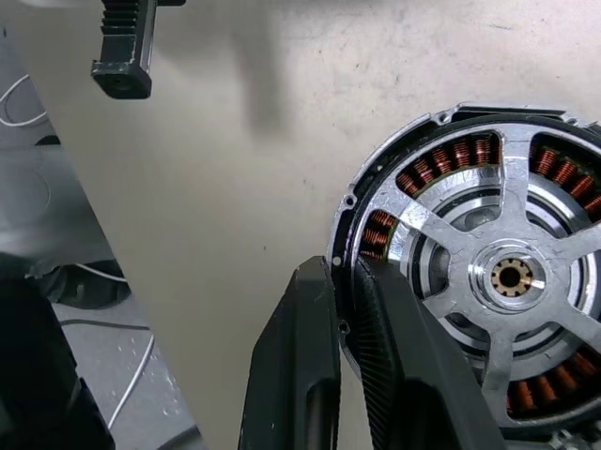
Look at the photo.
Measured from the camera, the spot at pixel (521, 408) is 9 cm away.
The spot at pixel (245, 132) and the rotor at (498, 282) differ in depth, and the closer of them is the rotor at (498, 282).
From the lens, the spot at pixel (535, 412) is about 9 cm away.
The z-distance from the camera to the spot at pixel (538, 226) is 9 cm.
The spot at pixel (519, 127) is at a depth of 9 cm.
